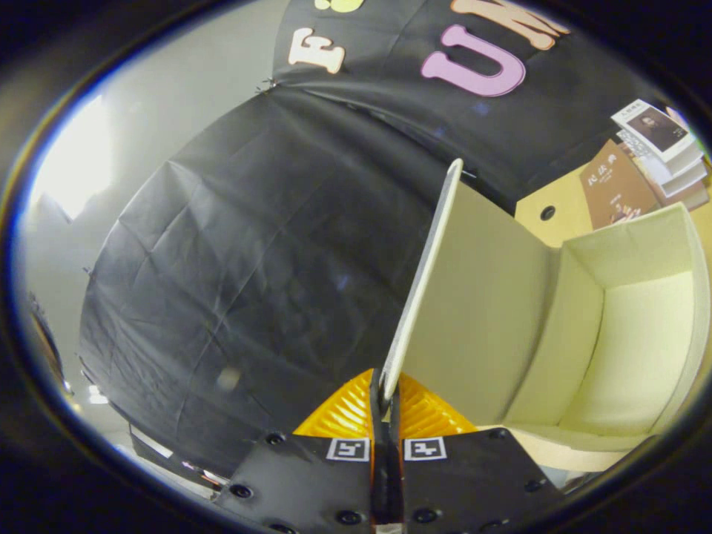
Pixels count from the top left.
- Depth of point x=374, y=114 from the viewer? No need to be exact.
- 82 centimeters
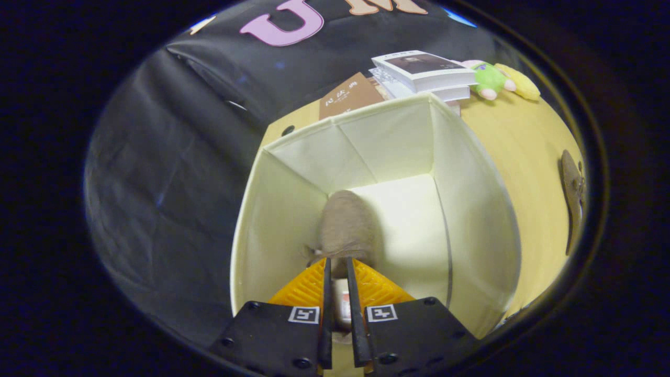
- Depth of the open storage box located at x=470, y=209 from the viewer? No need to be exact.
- 11 centimeters
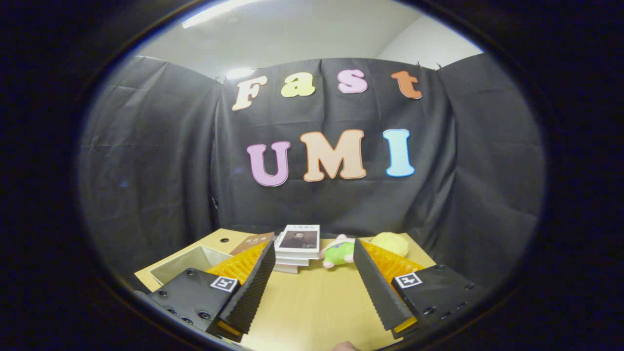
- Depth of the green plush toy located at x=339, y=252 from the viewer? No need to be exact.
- 52 centimeters
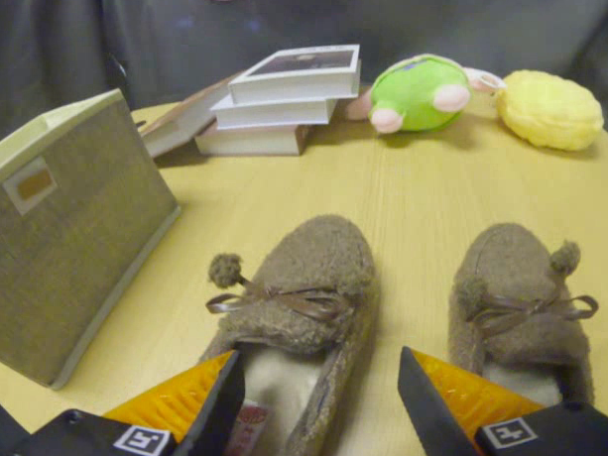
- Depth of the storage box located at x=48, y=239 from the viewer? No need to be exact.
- 20 centimeters
